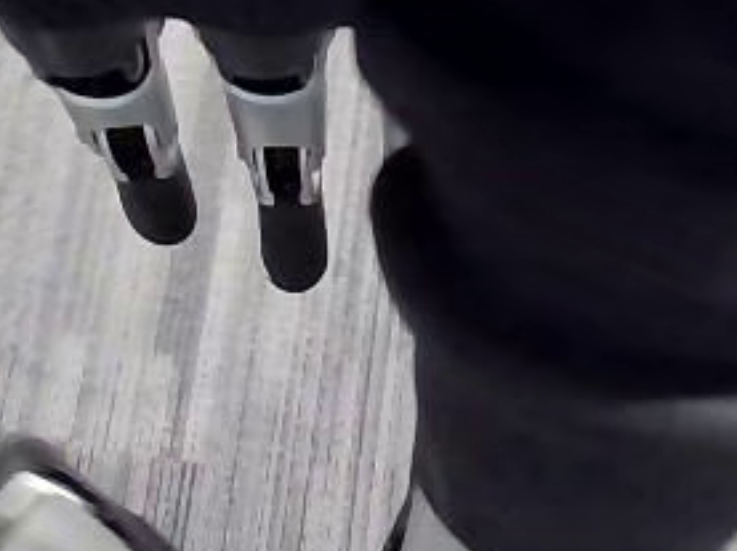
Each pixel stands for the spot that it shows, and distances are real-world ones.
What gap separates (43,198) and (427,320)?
60.1 cm

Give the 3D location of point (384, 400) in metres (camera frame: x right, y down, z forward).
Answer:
(0.014, 0.116, 0.726)

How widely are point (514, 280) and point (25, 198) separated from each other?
0.610 metres

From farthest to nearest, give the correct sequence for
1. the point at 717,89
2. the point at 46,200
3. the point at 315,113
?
the point at 46,200 > the point at 315,113 > the point at 717,89

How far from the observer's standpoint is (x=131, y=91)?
147 millimetres

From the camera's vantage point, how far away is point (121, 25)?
102 millimetres

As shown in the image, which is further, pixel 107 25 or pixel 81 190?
pixel 81 190

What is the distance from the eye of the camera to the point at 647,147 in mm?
56

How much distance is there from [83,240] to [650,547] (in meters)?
0.599

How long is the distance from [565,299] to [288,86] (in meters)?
0.093

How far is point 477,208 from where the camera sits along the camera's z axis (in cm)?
6.8

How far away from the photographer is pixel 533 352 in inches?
2.81

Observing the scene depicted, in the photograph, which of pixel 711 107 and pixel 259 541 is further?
pixel 259 541

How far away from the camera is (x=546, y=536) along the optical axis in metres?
0.088

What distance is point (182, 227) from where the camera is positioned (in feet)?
0.671

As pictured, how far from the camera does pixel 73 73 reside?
0.133 m

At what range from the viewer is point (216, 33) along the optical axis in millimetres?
123

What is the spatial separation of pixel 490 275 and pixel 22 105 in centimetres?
62.8

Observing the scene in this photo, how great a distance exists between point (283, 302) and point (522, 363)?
0.628m

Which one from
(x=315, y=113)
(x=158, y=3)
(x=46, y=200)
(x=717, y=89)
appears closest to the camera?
(x=717, y=89)

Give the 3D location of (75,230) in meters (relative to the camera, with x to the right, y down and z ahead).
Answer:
(-0.223, -0.032, 0.626)

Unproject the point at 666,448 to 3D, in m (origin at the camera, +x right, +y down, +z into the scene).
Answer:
(0.026, 0.015, 0.067)

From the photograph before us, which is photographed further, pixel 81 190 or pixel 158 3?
pixel 81 190
